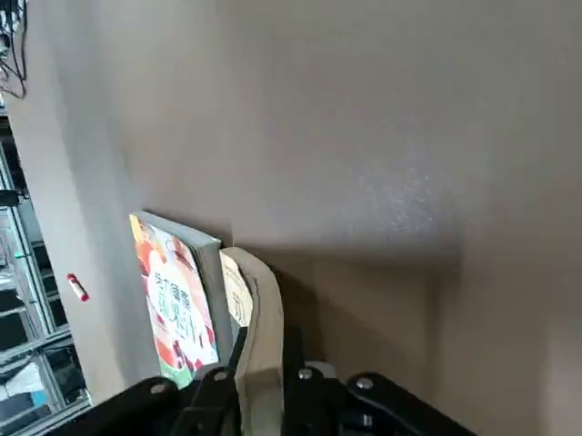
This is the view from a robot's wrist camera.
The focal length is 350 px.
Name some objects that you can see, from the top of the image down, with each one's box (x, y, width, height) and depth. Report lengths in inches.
- colorful book: [130, 212, 103, 176]; 11.2 in
- small red object: [66, 273, 23, 29]; 34.9 in

